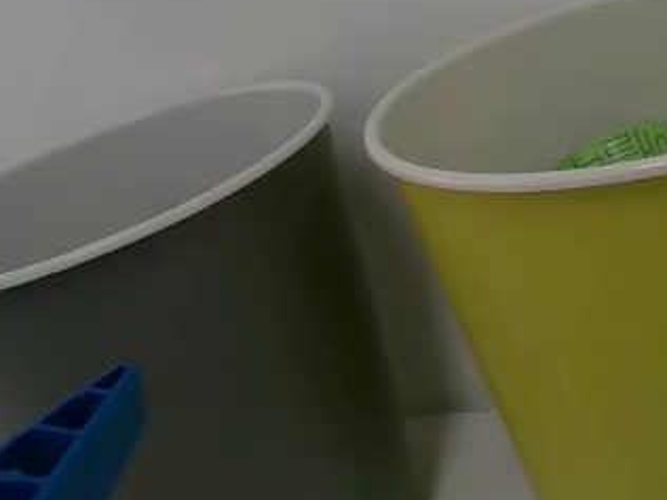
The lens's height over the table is 0.316 meters.
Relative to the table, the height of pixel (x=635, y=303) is 0.184 meters.
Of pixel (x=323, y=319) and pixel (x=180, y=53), pixel (x=180, y=53) is higher.
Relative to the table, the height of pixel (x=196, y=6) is 0.278 meters.
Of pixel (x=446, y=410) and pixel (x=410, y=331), pixel (x=446, y=410) is lower.
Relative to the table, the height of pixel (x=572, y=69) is 0.204 meters.
